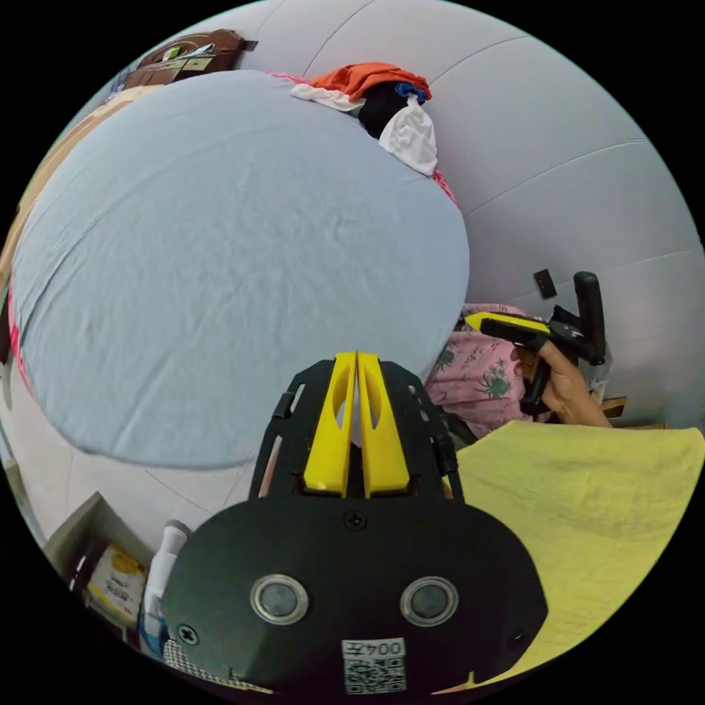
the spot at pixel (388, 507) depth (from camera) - 5 cm
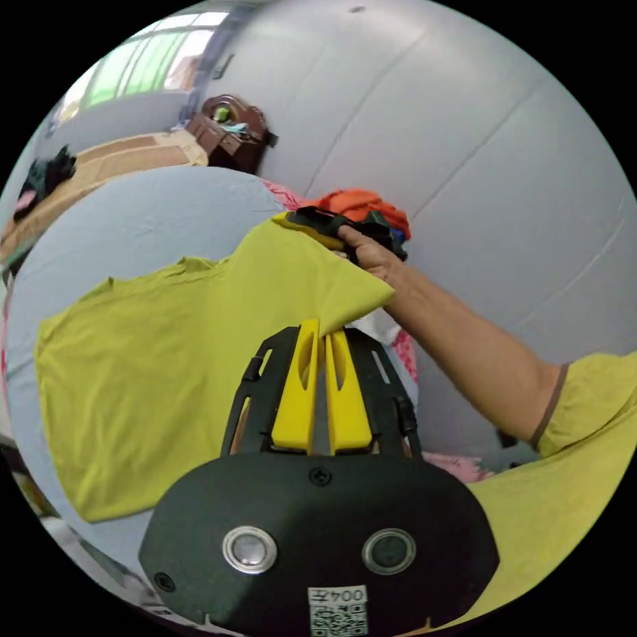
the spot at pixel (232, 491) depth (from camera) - 4 cm
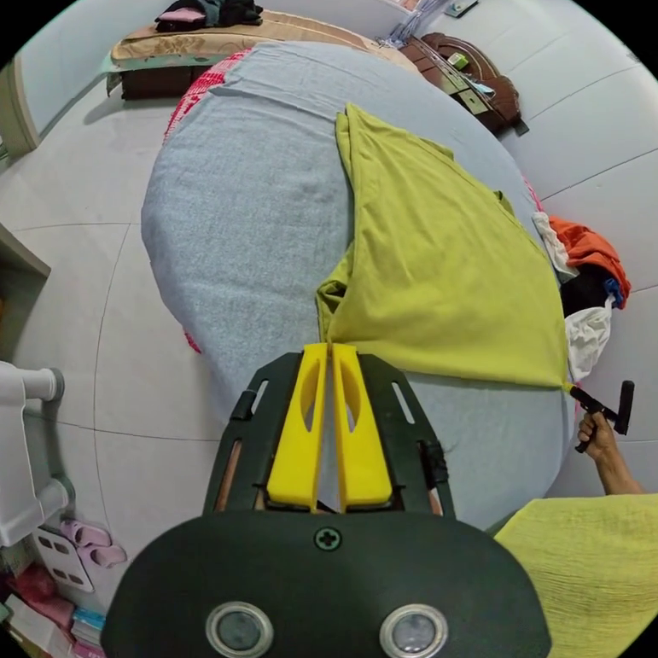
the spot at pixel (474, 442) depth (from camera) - 32 cm
